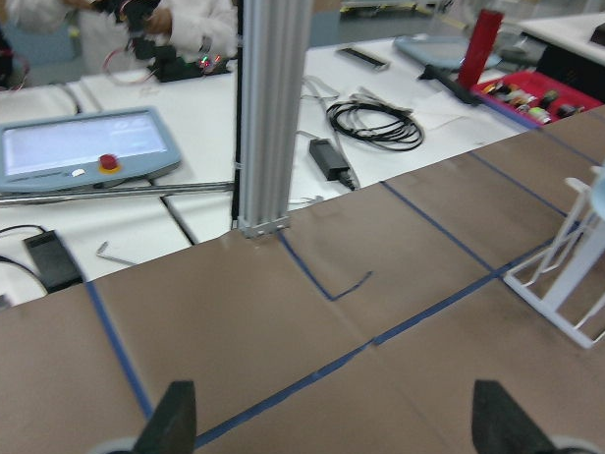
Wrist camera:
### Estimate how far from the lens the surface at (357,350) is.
50.4 cm.

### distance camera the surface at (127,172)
71.7 cm.

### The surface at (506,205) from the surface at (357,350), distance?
38.2 cm.

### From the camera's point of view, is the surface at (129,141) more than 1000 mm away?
No.

